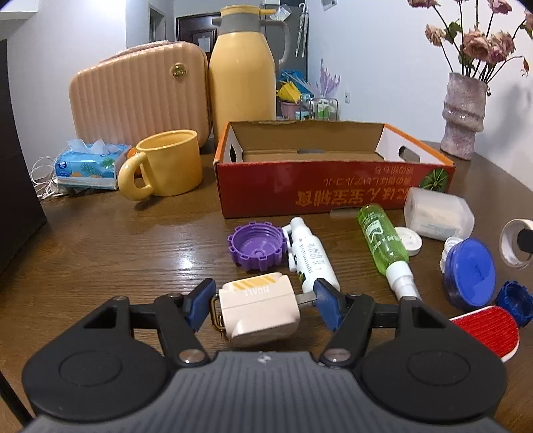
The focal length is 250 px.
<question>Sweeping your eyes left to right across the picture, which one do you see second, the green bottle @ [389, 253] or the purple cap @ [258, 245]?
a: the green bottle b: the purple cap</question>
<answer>a</answer>
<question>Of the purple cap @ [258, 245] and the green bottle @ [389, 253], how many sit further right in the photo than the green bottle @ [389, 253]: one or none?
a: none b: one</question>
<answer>a</answer>
